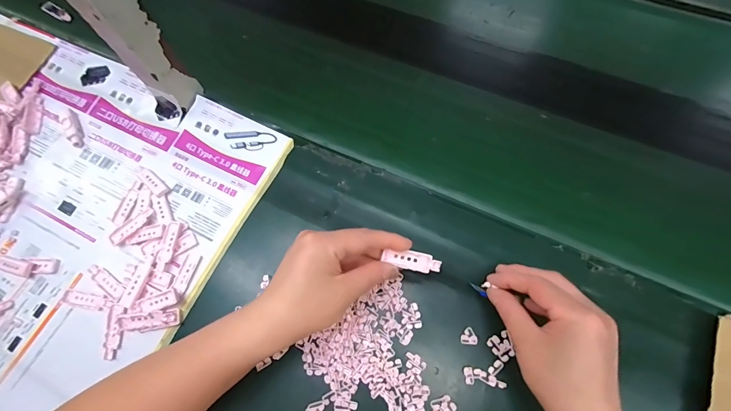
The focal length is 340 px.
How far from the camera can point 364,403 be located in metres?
0.312

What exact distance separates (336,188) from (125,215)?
244mm

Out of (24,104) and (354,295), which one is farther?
(24,104)

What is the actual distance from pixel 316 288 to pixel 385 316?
113 mm

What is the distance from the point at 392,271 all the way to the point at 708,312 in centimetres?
30.5

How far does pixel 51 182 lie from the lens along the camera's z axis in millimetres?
410

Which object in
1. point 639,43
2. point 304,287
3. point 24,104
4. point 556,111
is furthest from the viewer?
point 556,111

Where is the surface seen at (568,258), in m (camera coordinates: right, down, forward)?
(0.207, 0.054, 0.345)

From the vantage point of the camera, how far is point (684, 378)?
1.008 ft

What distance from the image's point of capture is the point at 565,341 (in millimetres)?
240

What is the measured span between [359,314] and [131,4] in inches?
14.46

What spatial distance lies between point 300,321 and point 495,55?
1.117m

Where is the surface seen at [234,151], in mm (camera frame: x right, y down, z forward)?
(-159, -65, 409)

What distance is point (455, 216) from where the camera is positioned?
0.368 meters

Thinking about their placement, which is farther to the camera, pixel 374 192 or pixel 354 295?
pixel 374 192

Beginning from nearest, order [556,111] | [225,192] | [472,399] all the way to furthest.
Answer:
[472,399] → [225,192] → [556,111]

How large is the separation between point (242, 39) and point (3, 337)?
42.7cm

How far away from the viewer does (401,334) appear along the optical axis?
33.0 centimetres

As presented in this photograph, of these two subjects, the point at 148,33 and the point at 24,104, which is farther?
the point at 24,104

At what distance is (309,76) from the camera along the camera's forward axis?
1.536 ft

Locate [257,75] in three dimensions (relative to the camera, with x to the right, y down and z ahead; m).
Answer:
(-0.144, -0.173, 0.450)

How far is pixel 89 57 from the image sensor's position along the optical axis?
1.581ft

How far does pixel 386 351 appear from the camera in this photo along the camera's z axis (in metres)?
0.325
